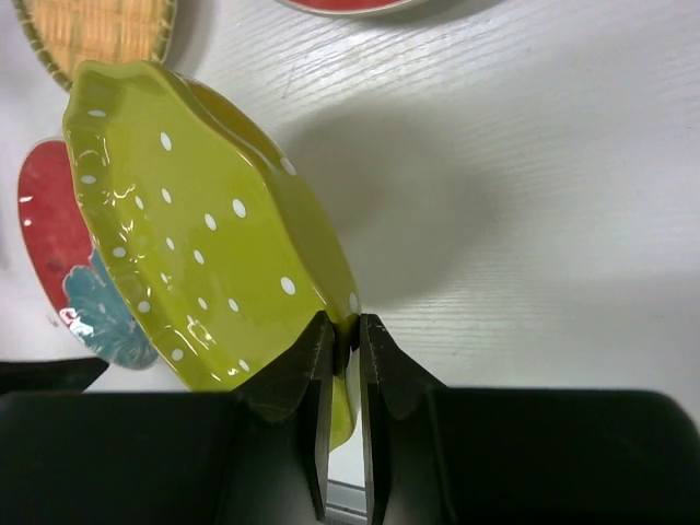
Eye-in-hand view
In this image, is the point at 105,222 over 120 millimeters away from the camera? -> Yes
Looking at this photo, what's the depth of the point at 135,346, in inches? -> Approximately 15.5 inches
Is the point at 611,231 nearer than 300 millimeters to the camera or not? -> Yes
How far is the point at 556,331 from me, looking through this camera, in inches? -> Approximately 8.5 inches
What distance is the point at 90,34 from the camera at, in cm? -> Approximately 29.9 centimeters
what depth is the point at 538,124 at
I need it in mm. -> Approximately 190 millimeters
